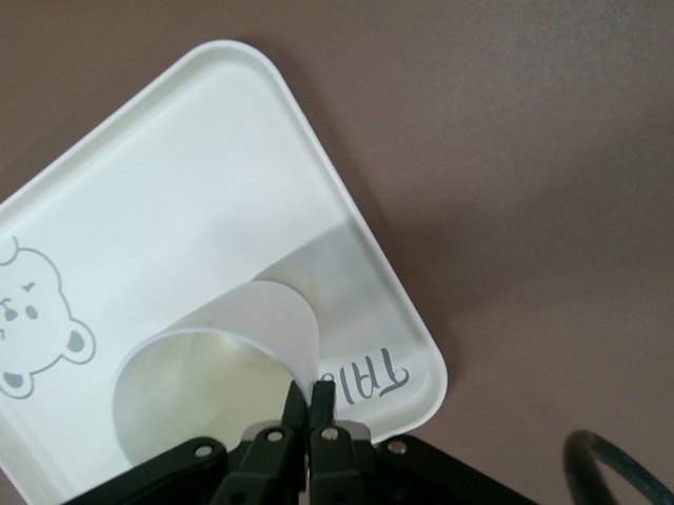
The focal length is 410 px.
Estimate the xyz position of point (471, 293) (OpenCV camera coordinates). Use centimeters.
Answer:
(6.8, 2.0, 20.9)

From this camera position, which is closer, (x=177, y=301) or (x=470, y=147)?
(x=470, y=147)

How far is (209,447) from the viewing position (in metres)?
0.110

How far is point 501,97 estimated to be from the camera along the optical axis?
7.32 inches

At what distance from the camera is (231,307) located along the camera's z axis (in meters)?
0.165

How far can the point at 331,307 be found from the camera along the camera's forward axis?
22.0 cm

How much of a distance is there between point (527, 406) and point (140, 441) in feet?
0.615

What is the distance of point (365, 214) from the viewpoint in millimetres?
210

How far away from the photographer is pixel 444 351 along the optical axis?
8.60 inches

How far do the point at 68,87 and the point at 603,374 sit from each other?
32.4cm

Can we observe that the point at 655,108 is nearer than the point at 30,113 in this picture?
Yes

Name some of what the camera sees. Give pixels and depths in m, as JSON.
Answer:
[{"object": "cup wall", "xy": [212, 379], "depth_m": 0.199}, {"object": "tray", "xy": [190, 179], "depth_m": 0.218}]

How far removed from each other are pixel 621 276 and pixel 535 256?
4.1 centimetres

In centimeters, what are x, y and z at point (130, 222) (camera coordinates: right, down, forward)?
(-11.9, -1.8, 23.1)

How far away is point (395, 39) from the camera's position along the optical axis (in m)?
0.189

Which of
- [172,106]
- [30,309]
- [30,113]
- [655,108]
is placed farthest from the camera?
[30,309]

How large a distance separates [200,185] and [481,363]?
17.8 centimetres

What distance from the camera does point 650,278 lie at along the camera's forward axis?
191mm
